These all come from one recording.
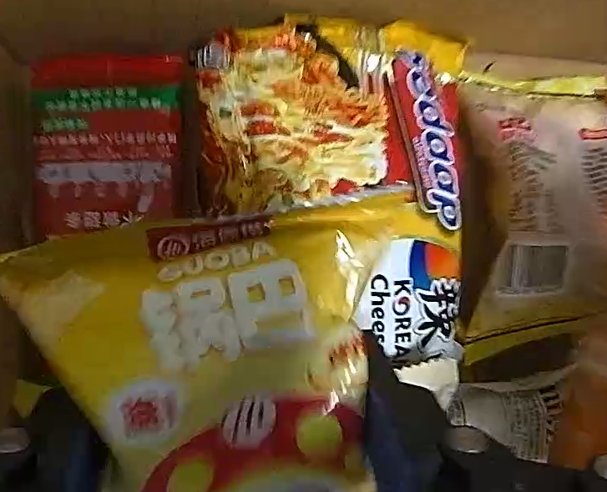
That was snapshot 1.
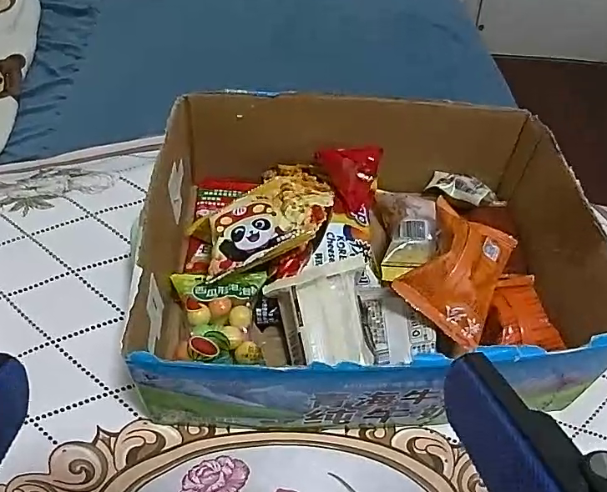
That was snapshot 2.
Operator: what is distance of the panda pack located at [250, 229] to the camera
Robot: 0.383 m.
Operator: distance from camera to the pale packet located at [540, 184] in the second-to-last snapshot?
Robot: 0.179 m.
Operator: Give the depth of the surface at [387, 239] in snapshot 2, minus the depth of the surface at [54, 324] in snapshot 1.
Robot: 0.363 m.
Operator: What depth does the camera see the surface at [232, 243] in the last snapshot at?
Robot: 0.379 m.
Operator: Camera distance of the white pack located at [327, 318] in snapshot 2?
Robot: 0.357 m.
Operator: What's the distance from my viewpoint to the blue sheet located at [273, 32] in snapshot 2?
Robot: 1.236 m.
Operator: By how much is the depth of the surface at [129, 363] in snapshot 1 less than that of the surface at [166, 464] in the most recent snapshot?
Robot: 0.235 m.
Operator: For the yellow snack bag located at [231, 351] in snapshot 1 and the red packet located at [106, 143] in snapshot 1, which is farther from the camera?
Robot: The red packet.
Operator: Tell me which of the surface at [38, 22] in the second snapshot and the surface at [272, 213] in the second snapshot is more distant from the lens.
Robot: The surface at [38, 22] in the second snapshot.
